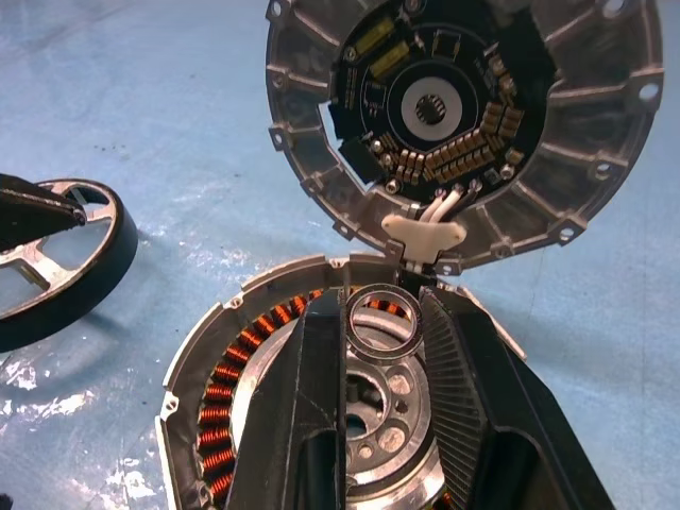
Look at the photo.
I'd like to know how much farther pixel column 155, row 147 is than pixel column 291, row 134 from where the camera is. Use meters. Just the number.
0.139
Along the viewing direction, how far away is pixel column 183, row 237 in meters? Just the number.
0.204
Depth-wise, pixel column 319, row 187 or pixel column 163, row 41: which comes first?
pixel column 319, row 187
Could you check if pixel column 307, row 276 is closer to the camera than 0.3 m? Return a boolean.
true
What's the distance from my viewpoint to pixel column 260, row 358 in meters? Just the number.
0.122
